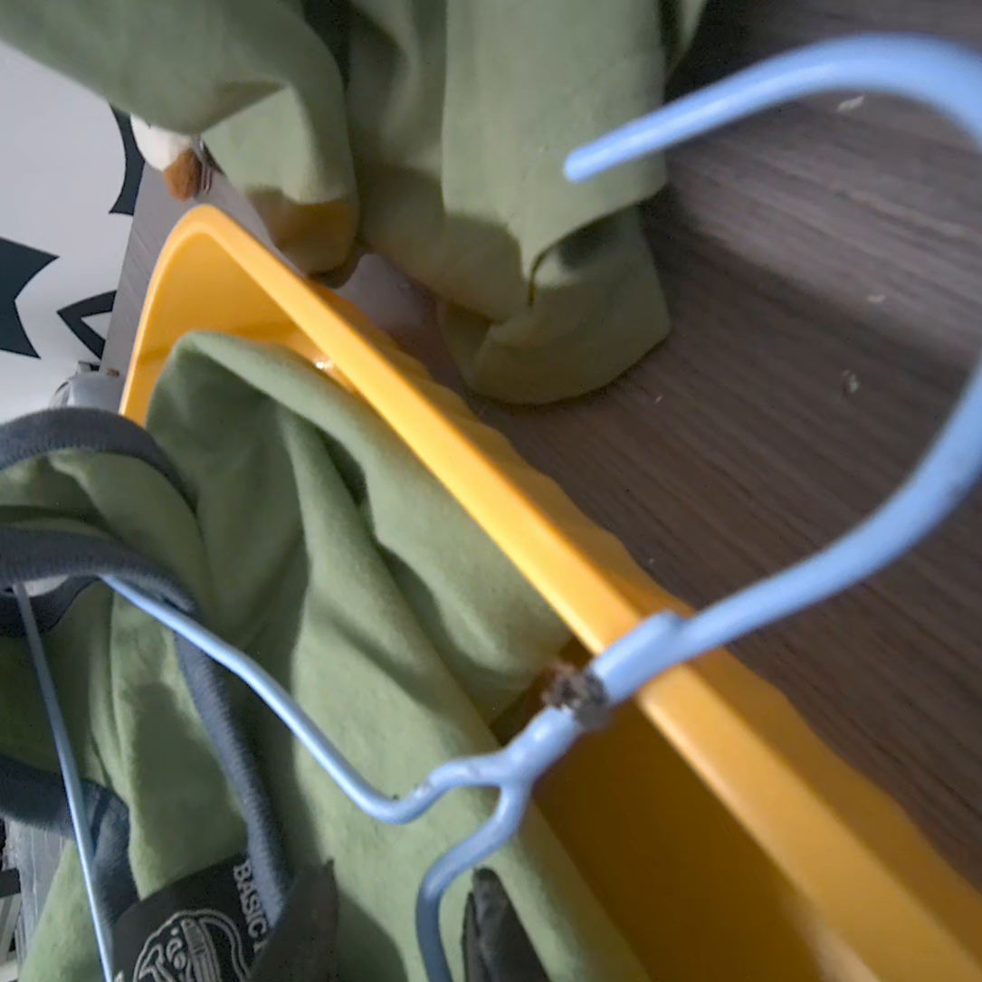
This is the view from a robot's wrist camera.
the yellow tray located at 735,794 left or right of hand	Right
